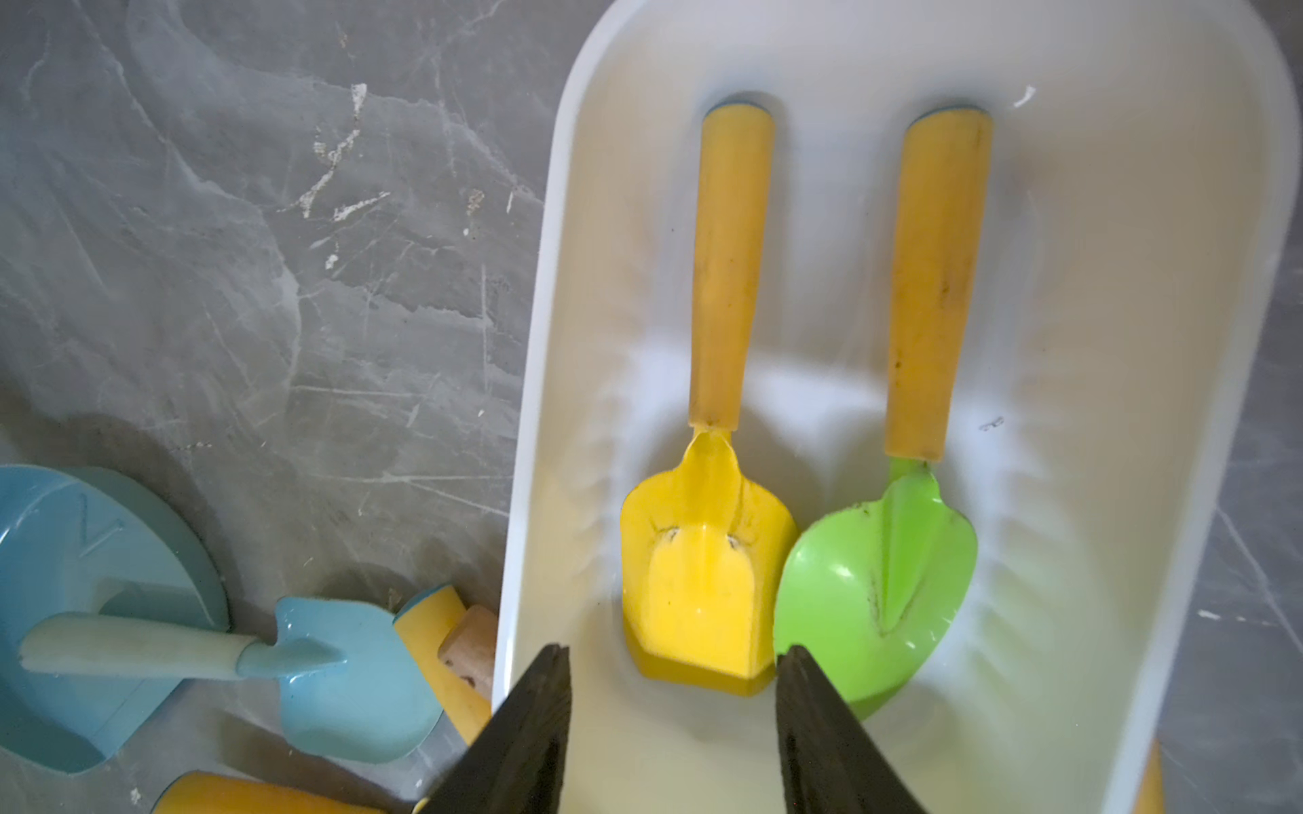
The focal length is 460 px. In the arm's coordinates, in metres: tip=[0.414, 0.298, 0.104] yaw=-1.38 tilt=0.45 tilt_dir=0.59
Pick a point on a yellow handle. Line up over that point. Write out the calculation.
Yellow handle: pixel (947, 140)
Where the gripper would land: (702, 554)
Offset right in the picture ≈ 0.073 m
Offset up in the picture ≈ 0.125 m
Picture right, in the arm's axes = (cos(yaw), sin(yaw)) = (cos(-1.38), sin(-1.38)) = (0.190, -0.982)
Picture up, in the arm's axes = (-sin(yaw), cos(yaw)) = (0.982, 0.190)
Move = offset right × picture right + offset up × picture up = 0.073 × (0.190, -0.982) + 0.125 × (0.982, 0.190) = (0.137, -0.048) m
Goal = tip + move = (0.414, 0.298) + (0.137, -0.048) = (0.551, 0.250) m
Length of the move = √(0.137² + (-0.048)²) = 0.145 m
Lined up before moving (within 0.02 m)? 0.145 ≥ 0.02, so no
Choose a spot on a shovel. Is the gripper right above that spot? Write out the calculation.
Shovel: pixel (708, 532)
Where the gripper would land: (702, 554)
Offset right in the picture ≈ 0.002 m
Offset up in the picture ≈ 0.008 m
Picture right, in the arm's axes = (cos(yaw), sin(yaw)) = (cos(-1.38), sin(-1.38)) = (0.190, -0.982)
Picture up, in the arm's axes = (-sin(yaw), cos(yaw)) = (0.982, 0.190)
Move = offset right × picture right + offset up × picture up = 0.002 × (0.190, -0.982) + 0.008 × (0.982, 0.190) = (0.008, 0.000) m
Goal = tip + move = (0.414, 0.298) + (0.008, 0.000) = (0.422, 0.298) m
Length of the move = √(0.008² + 0.000²) = 0.008 m
Lined up (within 0.02 m)? 0.008 < 0.02, so yes
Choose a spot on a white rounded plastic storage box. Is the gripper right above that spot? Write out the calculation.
White rounded plastic storage box: pixel (1137, 97)
Where the gripper would land: (702, 554)
Offset right in the picture ≈ 0.106 m
Offset up in the picture ≈ 0.121 m
Picture right, in the arm's axes = (cos(yaw), sin(yaw)) = (cos(-1.38), sin(-1.38)) = (0.190, -0.982)
Picture up, in the arm's axes = (-sin(yaw), cos(yaw)) = (0.982, 0.190)
Move = offset right × picture right + offset up × picture up = 0.106 × (0.190, -0.982) + 0.121 × (0.982, 0.190) = (0.139, -0.081) m
Goal = tip + move = (0.414, 0.298) + (0.139, -0.081) = (0.553, 0.217) m
Length of the move = √(0.139² + (-0.081)²) = 0.161 m
Lined up (within 0.02 m)? 0.161 ≥ 0.02, so no
